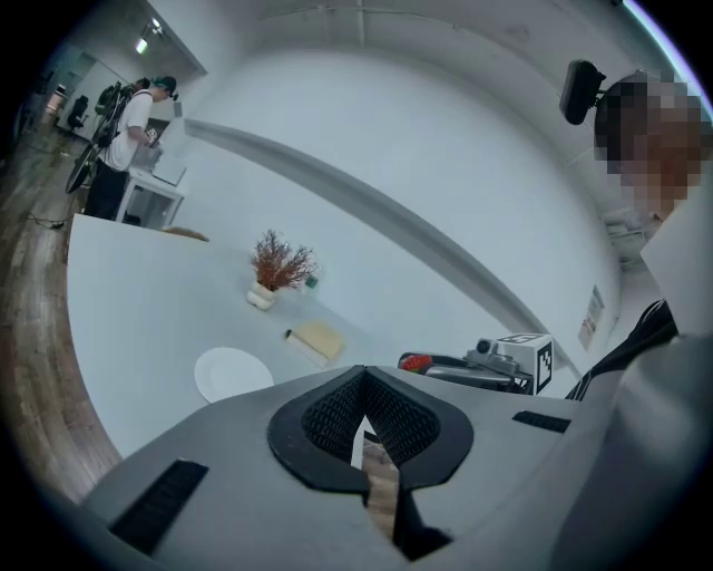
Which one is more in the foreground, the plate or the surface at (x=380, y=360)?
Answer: plate
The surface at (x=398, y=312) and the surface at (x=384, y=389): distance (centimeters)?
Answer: 94.6
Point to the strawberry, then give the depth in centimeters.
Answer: Can't see any strawberry.
